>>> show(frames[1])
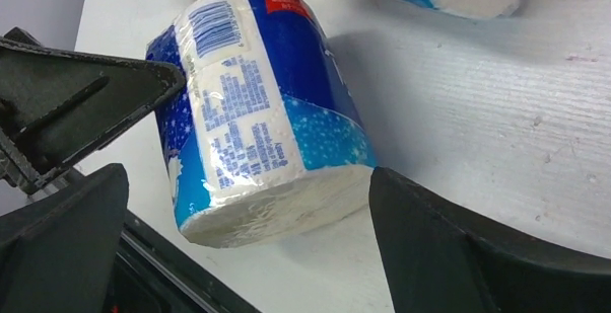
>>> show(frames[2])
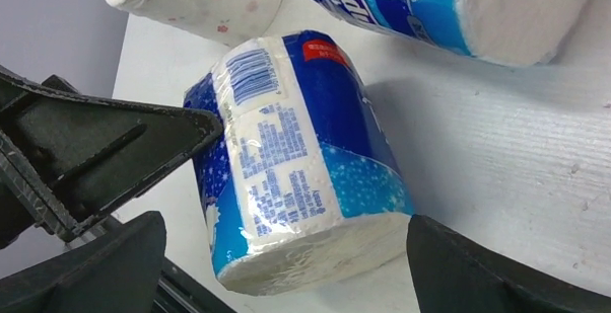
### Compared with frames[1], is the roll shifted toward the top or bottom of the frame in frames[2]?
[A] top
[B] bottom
[B]

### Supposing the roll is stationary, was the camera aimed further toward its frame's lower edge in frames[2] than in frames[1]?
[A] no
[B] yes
[A]

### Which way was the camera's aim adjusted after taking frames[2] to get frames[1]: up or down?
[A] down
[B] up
[A]

